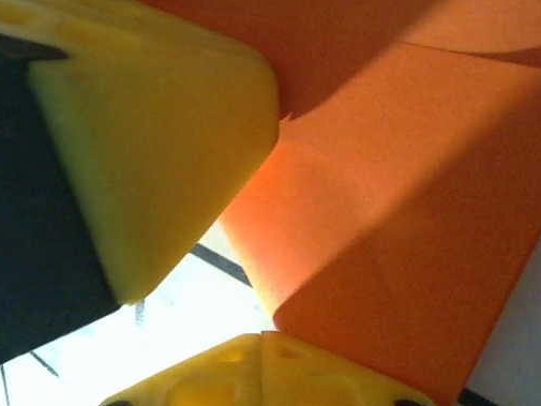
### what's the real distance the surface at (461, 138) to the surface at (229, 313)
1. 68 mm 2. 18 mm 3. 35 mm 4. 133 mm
1.

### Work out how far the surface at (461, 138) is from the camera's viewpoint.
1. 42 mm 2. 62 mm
2.

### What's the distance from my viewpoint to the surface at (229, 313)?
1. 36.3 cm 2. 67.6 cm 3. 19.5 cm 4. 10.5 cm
4.

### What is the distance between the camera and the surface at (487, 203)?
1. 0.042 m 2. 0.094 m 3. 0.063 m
3.

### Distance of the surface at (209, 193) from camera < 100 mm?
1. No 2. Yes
2.

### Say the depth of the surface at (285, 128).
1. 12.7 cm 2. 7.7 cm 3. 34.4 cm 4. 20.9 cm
2.

